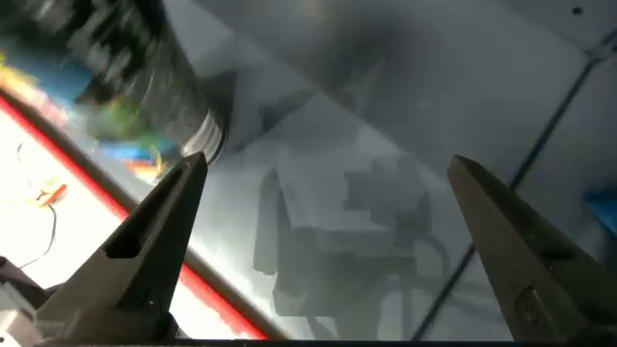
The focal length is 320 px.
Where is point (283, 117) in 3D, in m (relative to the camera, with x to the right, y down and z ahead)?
(-0.017, -0.040, 0.226)

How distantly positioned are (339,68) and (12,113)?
24.2 centimetres

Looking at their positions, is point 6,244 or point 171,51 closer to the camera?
point 171,51

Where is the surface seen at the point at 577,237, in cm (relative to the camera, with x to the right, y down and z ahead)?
(18.2, 4.4, 21.0)

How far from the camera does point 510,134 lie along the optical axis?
0.757 ft

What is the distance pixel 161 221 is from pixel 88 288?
0.88 inches

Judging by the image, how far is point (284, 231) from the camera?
0.666ft

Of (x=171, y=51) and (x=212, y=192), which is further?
(x=212, y=192)

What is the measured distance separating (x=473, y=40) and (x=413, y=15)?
5.4 cm

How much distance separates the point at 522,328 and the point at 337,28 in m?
0.234

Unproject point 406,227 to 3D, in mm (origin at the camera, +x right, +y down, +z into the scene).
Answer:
(64, 36, 206)

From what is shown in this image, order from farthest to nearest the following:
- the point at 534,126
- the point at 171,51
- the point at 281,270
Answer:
1. the point at 534,126
2. the point at 281,270
3. the point at 171,51

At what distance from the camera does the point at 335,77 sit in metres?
0.237

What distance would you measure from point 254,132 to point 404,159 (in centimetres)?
10.7

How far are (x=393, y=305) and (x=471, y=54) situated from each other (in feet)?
0.663

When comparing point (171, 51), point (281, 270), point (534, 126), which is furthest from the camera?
point (534, 126)

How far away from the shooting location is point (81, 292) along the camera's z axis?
0.211ft

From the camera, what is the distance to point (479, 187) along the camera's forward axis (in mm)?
94

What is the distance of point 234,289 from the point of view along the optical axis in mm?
196

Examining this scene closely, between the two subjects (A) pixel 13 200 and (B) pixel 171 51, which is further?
(A) pixel 13 200

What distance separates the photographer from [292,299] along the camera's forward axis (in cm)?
19.2

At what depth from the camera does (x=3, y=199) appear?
21.6 cm

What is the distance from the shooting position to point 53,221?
212mm
